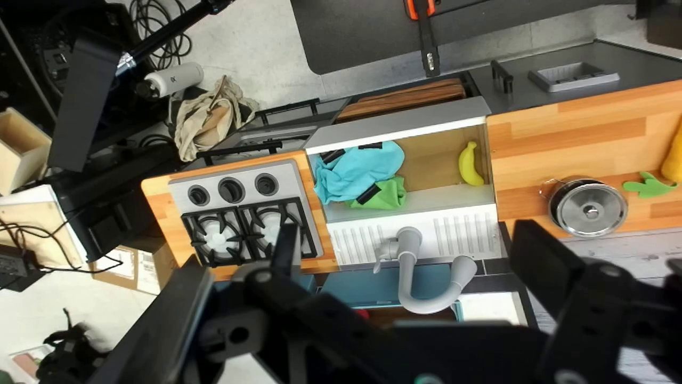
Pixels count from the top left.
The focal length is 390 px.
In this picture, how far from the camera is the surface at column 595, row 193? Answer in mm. 622
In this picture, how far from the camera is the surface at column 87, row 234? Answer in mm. 1192
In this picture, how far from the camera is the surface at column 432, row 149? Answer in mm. 794
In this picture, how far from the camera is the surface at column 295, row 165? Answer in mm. 785
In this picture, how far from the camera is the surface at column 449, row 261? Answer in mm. 779
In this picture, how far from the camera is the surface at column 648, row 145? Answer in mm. 604
